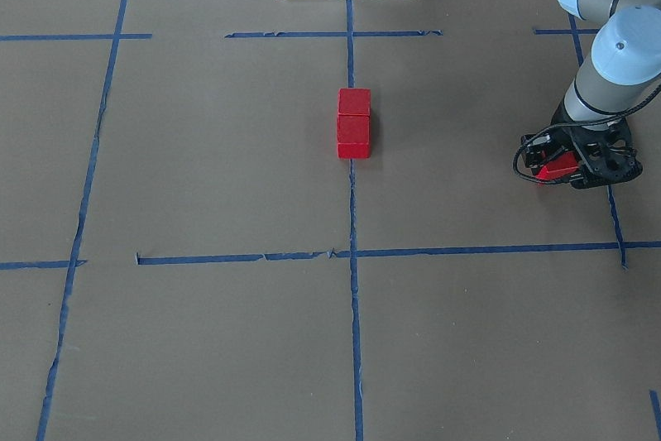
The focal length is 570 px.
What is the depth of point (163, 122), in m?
0.908
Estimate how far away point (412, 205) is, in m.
0.874
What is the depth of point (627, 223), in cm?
87.6
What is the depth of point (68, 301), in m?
0.788
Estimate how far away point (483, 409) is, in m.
0.756
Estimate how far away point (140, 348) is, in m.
0.770
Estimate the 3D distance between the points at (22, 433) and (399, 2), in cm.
85.7
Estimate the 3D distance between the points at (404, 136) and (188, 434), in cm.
52.3
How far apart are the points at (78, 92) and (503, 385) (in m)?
0.796
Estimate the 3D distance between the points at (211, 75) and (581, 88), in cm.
60.2
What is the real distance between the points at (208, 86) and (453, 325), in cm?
54.9
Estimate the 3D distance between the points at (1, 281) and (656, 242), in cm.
94.6
